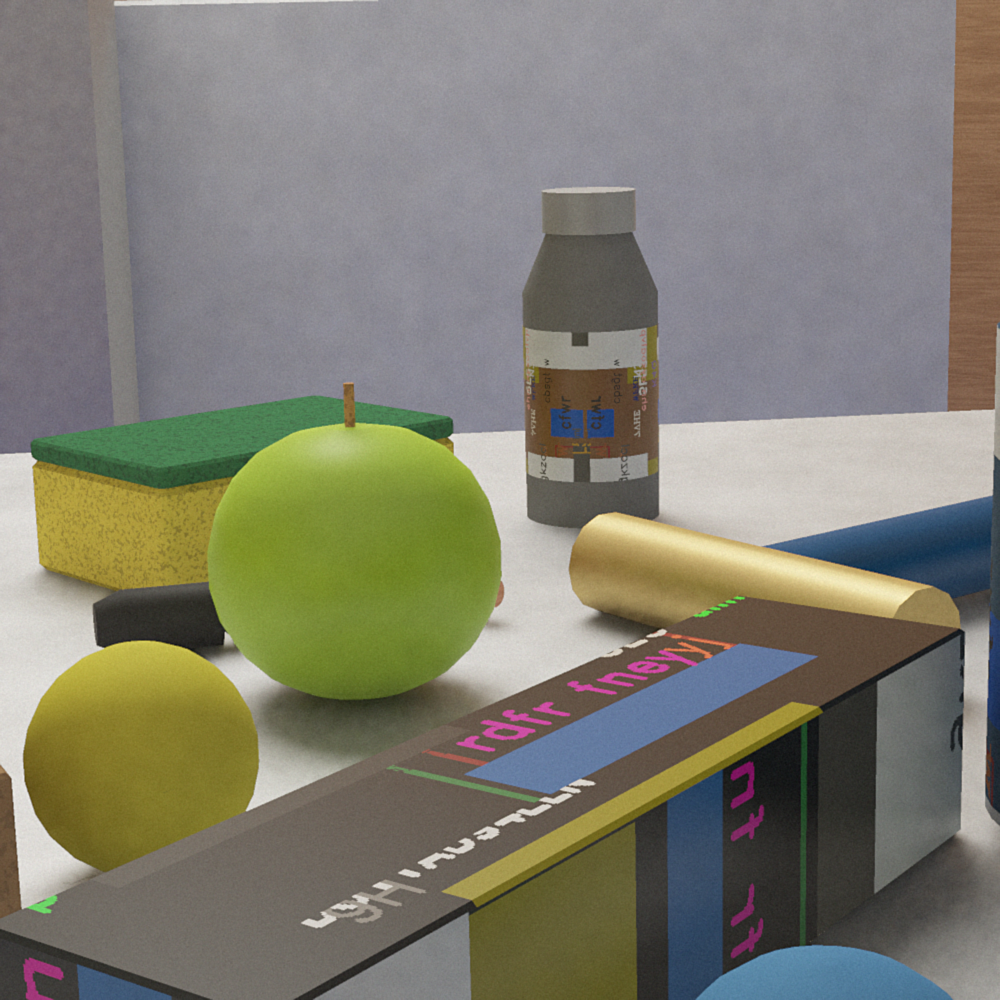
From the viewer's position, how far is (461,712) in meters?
0.470

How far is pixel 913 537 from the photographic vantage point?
0.532 m

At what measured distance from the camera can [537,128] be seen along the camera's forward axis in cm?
184.4

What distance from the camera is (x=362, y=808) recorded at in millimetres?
296

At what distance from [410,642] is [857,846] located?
135 mm

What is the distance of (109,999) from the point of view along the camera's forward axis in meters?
0.245

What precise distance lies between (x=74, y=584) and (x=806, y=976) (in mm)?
398

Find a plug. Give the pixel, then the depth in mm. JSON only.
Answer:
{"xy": [159, 616], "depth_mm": 517}

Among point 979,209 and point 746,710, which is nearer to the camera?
point 746,710

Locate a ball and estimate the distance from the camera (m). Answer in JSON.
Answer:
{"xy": [138, 752], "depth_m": 0.357}

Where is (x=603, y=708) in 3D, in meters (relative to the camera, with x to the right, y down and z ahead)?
(0.017, 0.034, 0.339)

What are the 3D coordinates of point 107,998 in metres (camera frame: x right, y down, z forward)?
(-0.047, 0.060, 0.246)

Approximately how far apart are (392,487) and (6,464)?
369 mm

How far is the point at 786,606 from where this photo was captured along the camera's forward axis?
39.9cm

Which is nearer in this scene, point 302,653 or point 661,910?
point 661,910

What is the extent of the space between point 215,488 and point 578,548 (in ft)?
0.345

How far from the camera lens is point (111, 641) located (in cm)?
51.7

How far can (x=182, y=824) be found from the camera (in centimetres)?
36.1

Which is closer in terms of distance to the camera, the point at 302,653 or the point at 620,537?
the point at 302,653
